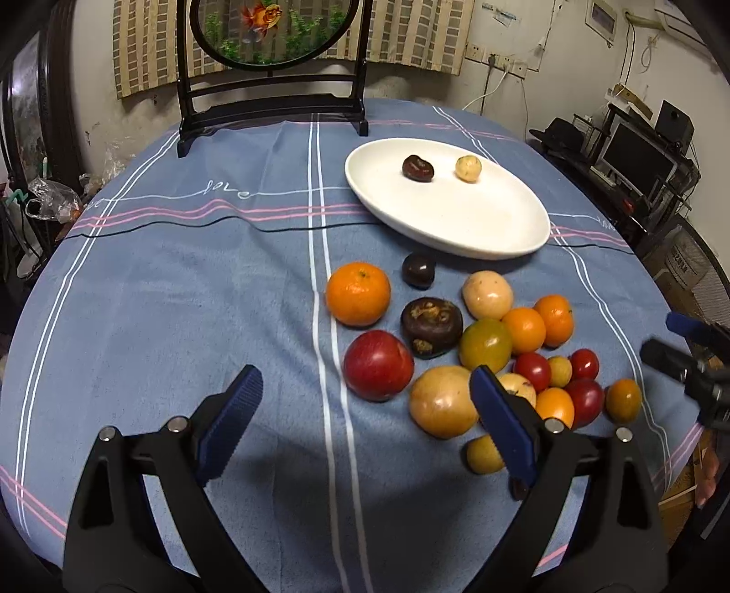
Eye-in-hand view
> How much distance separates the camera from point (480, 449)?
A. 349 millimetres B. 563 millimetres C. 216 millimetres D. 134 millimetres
D
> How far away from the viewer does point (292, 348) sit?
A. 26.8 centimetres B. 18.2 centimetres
B
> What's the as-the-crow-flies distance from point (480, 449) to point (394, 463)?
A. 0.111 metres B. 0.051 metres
B
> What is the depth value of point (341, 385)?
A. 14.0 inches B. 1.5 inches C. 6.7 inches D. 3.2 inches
C
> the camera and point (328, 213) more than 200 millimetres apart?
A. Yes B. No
A
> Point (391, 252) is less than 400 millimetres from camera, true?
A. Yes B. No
A
